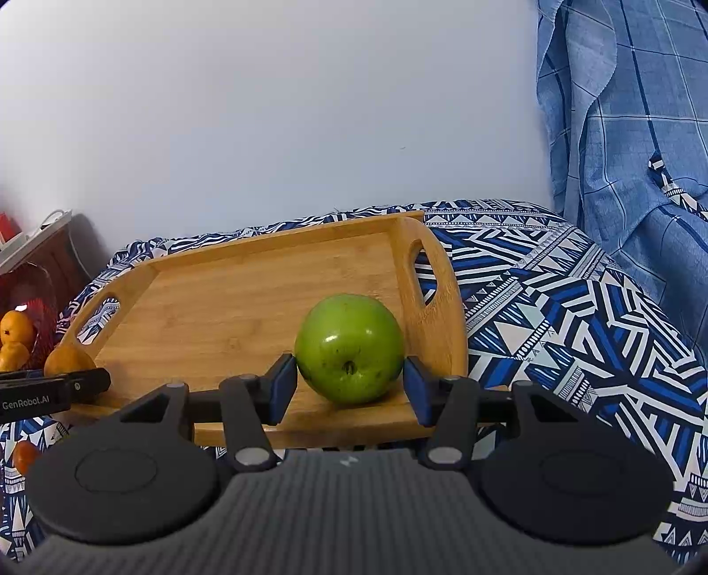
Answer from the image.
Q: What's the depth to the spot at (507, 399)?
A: It's roughly 8.1cm from the lens.
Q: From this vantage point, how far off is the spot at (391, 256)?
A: Depth: 31.0cm.
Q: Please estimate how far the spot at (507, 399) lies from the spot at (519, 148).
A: Roughly 51.4cm.
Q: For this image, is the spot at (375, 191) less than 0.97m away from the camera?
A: yes
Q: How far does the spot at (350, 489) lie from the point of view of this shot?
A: I'd say 4.8cm.
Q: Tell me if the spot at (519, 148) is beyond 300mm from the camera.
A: yes
